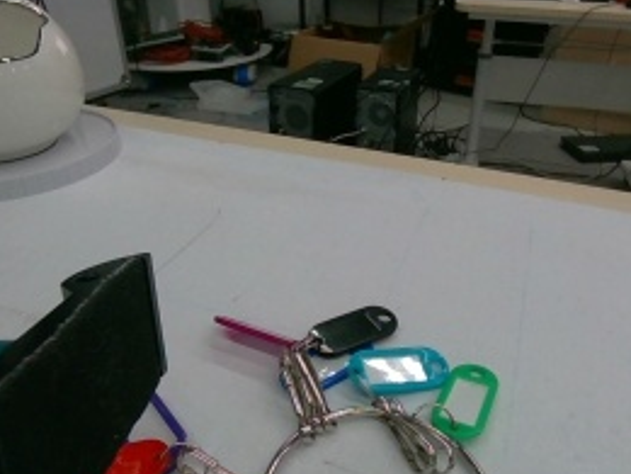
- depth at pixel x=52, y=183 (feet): 1.3
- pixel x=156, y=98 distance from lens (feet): 8.8
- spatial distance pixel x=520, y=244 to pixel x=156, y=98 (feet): 8.6
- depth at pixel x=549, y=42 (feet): 7.1
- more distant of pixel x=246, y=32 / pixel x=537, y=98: pixel x=246, y=32
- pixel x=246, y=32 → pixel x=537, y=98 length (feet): 5.4
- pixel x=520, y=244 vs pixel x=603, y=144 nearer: pixel x=520, y=244
